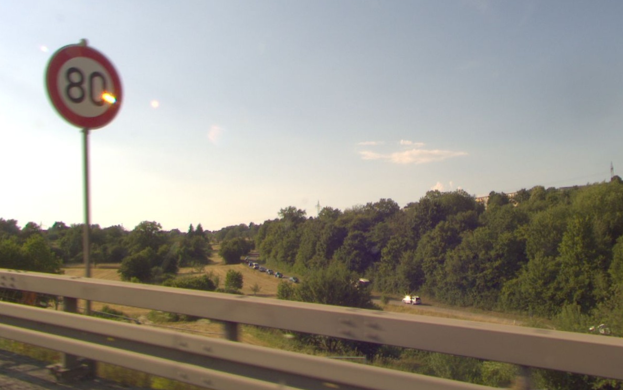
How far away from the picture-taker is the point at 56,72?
15.5 ft

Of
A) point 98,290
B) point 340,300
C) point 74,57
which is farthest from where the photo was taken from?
point 340,300

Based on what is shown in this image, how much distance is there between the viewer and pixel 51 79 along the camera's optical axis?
15.4 ft

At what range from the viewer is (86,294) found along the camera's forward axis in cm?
455

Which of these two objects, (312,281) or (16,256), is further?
(16,256)

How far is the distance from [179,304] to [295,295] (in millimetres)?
24653

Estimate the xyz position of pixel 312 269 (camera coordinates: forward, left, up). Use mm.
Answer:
(56073, -149, -7856)

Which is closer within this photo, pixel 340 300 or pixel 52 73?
pixel 52 73

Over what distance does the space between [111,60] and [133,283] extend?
2122 millimetres

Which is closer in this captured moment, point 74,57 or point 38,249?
point 74,57

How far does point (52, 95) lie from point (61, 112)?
0.16m

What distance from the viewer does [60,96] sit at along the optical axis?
15.6 feet

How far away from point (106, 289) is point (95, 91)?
1.83 meters

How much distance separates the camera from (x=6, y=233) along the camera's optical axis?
251 feet

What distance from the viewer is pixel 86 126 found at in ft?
16.3

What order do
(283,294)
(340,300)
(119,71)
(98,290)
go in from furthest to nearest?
1. (283,294)
2. (340,300)
3. (119,71)
4. (98,290)

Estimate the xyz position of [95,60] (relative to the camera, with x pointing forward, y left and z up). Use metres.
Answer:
(5.01, 1.99, 1.20)

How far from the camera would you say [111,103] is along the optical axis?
515 centimetres

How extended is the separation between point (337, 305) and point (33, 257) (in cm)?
4262

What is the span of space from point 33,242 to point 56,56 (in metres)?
74.5

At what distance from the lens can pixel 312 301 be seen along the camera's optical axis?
5536cm

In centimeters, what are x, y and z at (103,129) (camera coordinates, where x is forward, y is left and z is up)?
(529, 203, 62)

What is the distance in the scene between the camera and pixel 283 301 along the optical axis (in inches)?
2473
